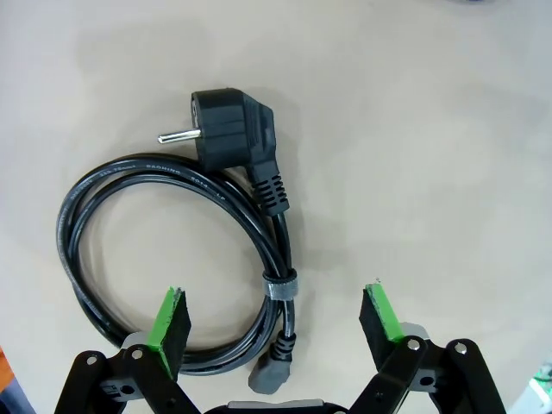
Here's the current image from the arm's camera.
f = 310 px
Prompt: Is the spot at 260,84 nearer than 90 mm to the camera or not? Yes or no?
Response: No

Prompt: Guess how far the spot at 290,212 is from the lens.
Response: 169 mm

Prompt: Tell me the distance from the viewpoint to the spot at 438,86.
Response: 146 mm

